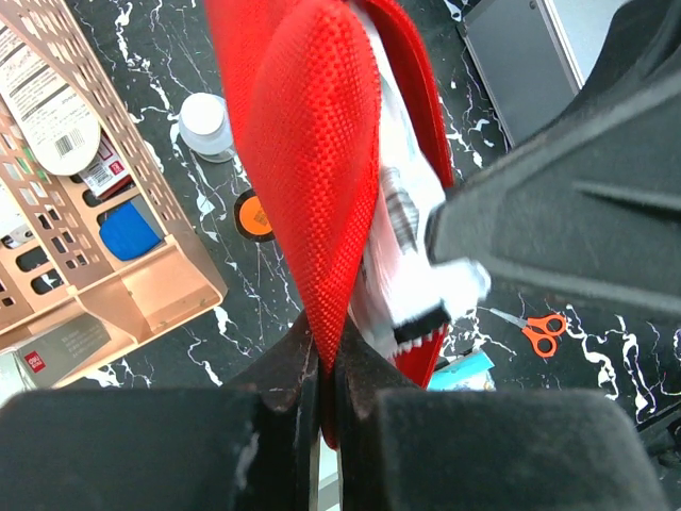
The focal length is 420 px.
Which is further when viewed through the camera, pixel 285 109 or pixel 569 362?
pixel 569 362

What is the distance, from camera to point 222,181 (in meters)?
0.392

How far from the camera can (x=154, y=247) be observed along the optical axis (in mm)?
376

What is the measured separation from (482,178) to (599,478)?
0.068 meters

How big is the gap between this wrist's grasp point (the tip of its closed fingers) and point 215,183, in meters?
0.280

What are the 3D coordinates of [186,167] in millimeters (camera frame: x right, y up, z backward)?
(-136, 84, -387)

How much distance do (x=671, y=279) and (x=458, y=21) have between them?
39.7 centimetres

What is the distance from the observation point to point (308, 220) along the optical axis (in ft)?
0.257

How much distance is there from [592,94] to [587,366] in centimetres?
44.0

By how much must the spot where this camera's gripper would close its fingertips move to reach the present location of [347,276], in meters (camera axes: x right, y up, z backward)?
(0.005, 0.015, 0.059)

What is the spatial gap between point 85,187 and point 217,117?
16.7cm

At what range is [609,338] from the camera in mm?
468

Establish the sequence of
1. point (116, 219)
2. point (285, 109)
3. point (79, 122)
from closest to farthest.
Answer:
point (285, 109) → point (79, 122) → point (116, 219)

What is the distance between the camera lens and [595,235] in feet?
0.287

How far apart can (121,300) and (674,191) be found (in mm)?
385

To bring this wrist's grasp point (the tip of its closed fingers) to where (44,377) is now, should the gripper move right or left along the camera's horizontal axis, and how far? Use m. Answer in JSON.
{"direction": "left", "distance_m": 0.185}

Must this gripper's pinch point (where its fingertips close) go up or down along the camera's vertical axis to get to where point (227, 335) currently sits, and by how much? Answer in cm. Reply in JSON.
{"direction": "down", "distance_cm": 5.7}

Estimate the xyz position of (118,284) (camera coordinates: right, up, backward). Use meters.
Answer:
(-0.194, -0.024, -0.375)

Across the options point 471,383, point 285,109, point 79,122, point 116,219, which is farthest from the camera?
point 471,383

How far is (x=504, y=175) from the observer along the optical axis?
85mm

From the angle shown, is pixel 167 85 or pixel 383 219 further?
pixel 167 85

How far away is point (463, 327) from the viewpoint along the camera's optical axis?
442 mm

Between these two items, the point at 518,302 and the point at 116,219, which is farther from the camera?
the point at 518,302

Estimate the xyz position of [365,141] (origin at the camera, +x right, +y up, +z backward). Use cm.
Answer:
(0.6, 2.0, -7.1)

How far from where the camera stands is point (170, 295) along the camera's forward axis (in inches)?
15.57

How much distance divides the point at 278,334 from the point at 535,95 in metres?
0.320

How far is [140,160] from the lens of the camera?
13.39 inches
